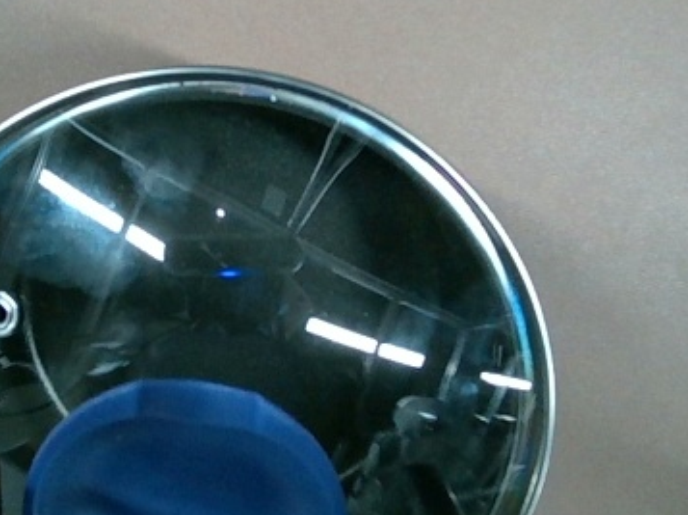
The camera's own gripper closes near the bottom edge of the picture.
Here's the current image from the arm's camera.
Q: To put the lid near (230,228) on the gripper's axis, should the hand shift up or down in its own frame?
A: up
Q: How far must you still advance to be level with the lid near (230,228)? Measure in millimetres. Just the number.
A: 85
